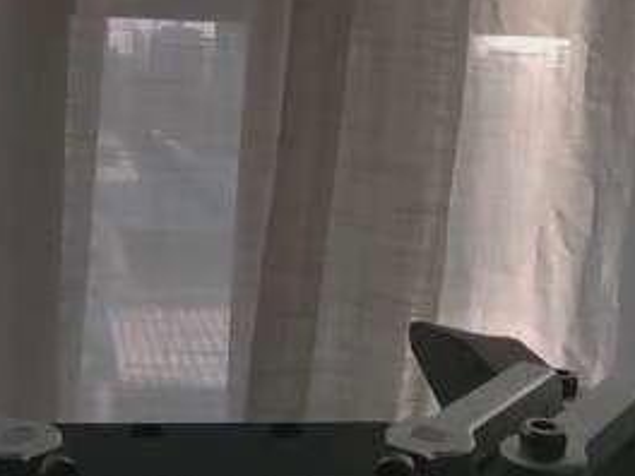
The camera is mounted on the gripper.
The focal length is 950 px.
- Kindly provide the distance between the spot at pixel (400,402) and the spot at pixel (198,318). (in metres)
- It comes to 0.134 metres.
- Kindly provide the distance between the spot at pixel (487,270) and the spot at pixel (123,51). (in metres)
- It comes to 0.276 metres.
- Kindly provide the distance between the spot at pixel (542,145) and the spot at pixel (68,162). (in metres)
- It comes to 0.307 metres.
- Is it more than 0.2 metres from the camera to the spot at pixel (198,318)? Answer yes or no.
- Yes.
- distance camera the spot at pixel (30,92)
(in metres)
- The depth is 0.534 metres.
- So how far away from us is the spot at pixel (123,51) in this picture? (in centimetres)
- About 55.2 centimetres.
